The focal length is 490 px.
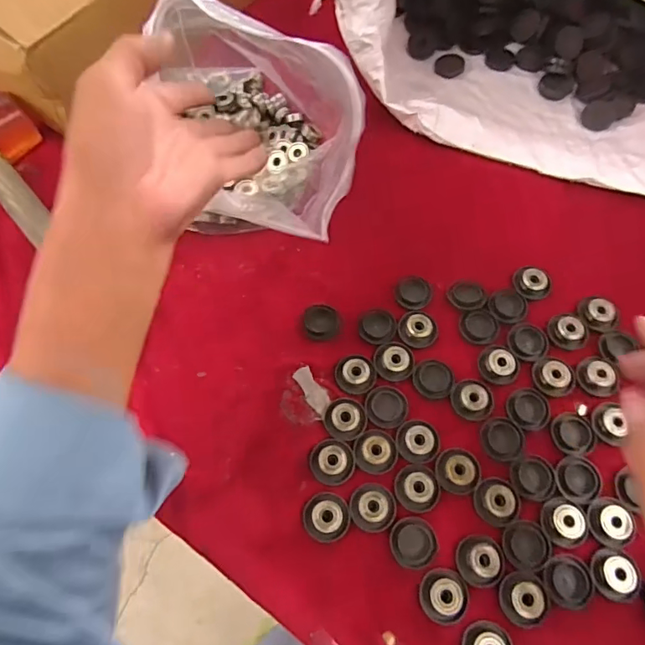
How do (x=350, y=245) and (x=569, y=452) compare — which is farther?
(x=350, y=245)

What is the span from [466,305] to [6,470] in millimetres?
344

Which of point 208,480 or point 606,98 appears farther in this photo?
point 606,98

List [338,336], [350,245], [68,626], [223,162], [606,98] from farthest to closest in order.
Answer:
[606,98], [350,245], [338,336], [223,162], [68,626]

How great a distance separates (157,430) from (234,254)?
175mm

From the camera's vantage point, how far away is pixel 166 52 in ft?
0.919

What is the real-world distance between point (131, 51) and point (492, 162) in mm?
360

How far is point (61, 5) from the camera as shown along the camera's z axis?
1.430 feet

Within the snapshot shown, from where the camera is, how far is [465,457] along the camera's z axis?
0.374m

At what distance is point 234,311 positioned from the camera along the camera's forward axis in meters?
0.437

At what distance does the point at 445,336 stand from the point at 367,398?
3.49 inches

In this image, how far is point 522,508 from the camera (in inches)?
14.28

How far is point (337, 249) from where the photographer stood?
0.455 meters

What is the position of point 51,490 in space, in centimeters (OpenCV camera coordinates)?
(-13.4, 8.3, 24.4)

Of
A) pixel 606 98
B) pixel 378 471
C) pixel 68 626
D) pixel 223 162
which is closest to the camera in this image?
pixel 68 626

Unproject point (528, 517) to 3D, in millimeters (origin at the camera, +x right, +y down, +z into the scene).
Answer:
(150, 142, 360)

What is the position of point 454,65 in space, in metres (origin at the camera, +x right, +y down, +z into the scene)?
(0.149, -0.289, 0.558)

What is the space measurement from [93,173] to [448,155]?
0.369 meters

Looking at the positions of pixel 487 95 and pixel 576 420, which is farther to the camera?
pixel 487 95

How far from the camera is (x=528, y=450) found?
381 millimetres

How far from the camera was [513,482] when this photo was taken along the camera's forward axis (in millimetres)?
368

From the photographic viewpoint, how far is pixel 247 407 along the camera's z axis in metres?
0.400

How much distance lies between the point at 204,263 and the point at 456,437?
0.876ft
